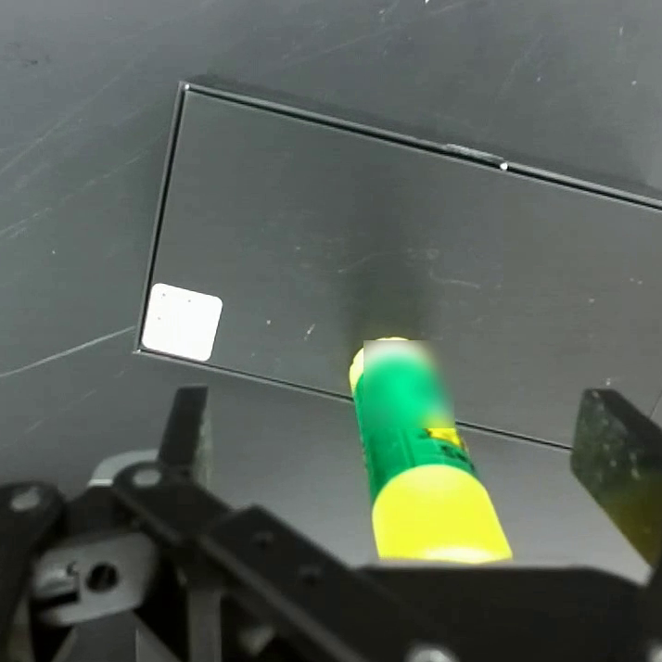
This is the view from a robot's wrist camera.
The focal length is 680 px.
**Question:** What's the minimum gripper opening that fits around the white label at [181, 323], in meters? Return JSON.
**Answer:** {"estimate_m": 0.027}

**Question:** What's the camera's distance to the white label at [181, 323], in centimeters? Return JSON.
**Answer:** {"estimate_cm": 25.1}

